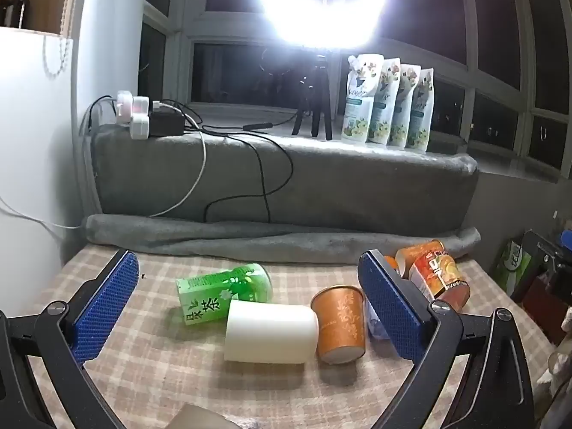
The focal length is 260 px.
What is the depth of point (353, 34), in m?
0.46
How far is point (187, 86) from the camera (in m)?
1.14
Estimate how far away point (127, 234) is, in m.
0.42
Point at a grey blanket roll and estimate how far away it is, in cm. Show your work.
Position in the image: (245, 241)
Endpoints: (281, 262), (282, 224)
Size in the image = sqrt((282 - 281)**2 + (262 - 224)**2) = 38 px
Actual size ~ 6.8 cm
Depth = focal length * actual size / size in the image = 260 * 6.8 / 38 = 46.5 cm
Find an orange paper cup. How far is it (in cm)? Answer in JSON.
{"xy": [338, 307], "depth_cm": 26.7}
